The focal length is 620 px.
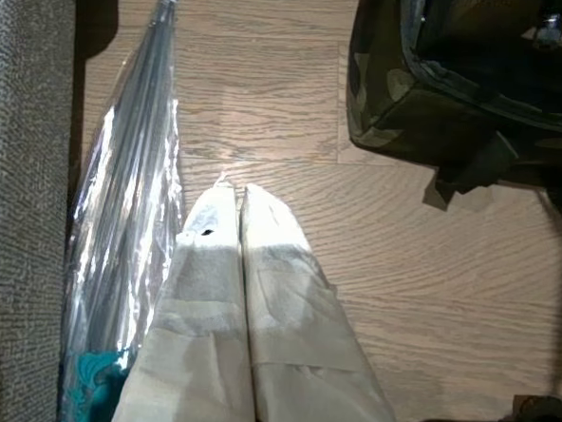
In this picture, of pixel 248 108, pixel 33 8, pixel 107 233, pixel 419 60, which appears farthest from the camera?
pixel 248 108

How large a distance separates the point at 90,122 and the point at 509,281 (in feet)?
1.640

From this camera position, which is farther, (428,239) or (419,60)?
(428,239)

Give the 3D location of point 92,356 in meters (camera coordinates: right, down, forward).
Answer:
(-0.178, 0.136, 0.550)

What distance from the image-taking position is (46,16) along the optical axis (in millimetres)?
449

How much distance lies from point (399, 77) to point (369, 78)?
0.271 ft

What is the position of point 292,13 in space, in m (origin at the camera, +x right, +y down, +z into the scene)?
(0.008, -0.228, 0.728)

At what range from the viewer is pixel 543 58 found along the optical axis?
0.527m

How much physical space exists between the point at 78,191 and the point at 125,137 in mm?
78

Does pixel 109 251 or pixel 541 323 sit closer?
pixel 109 251

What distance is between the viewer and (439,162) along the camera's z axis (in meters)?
0.714

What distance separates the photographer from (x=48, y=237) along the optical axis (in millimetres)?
465

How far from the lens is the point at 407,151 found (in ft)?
2.346

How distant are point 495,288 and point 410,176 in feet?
0.504

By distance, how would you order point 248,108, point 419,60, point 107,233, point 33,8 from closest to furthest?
1. point 33,8
2. point 419,60
3. point 107,233
4. point 248,108

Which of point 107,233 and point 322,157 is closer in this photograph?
point 107,233

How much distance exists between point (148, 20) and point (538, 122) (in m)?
0.418

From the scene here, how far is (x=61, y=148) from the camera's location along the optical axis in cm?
50.2

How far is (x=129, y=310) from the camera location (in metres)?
0.571

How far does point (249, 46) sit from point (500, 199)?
13.03 inches

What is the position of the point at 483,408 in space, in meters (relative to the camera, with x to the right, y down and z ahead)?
(0.214, 0.214, 0.704)

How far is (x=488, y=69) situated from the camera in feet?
1.779

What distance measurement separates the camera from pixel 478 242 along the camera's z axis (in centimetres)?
72.5
